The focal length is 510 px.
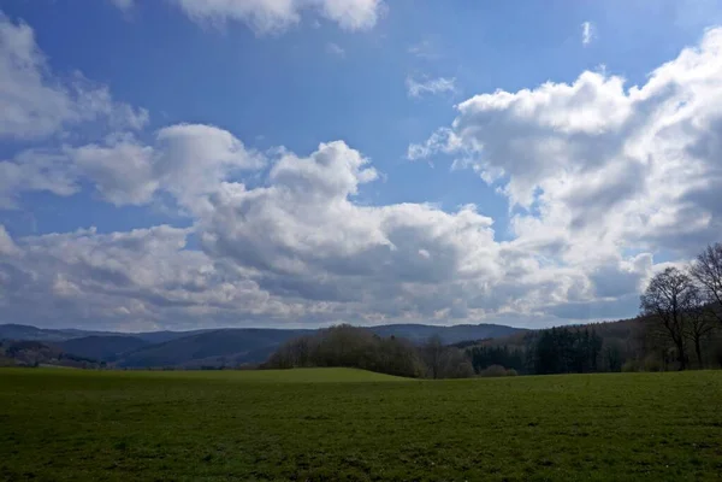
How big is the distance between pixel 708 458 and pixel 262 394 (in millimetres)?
33066

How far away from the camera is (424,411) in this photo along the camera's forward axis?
2727 cm

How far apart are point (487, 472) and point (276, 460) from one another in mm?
7085

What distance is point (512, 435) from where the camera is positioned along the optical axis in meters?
19.5

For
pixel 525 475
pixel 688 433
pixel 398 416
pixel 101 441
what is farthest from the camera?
pixel 398 416

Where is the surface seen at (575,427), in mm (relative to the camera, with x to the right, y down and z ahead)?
(8605, 7448, 20328)

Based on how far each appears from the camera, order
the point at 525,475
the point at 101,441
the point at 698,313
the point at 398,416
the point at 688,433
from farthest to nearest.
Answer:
the point at 698,313
the point at 398,416
the point at 101,441
the point at 688,433
the point at 525,475

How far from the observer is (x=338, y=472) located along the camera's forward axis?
15664 millimetres

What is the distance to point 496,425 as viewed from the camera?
21.6 m

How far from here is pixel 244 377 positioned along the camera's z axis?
72.6 metres

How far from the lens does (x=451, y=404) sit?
3012 cm

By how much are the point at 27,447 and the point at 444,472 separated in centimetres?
1710

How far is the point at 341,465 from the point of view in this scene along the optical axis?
16453mm

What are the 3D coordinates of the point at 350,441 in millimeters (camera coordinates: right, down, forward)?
(-398, 7798, 19750)

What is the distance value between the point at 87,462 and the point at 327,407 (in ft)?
48.2

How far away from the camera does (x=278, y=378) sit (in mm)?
68438

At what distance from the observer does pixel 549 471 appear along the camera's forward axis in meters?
14.7

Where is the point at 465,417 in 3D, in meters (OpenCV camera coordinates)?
(4.98, 8.44, 24.28)

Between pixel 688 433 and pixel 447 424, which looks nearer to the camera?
pixel 688 433

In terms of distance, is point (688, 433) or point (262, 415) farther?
point (262, 415)

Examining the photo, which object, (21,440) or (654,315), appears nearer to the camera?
(21,440)

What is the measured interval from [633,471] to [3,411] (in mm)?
33290

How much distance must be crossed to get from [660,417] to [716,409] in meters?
3.38
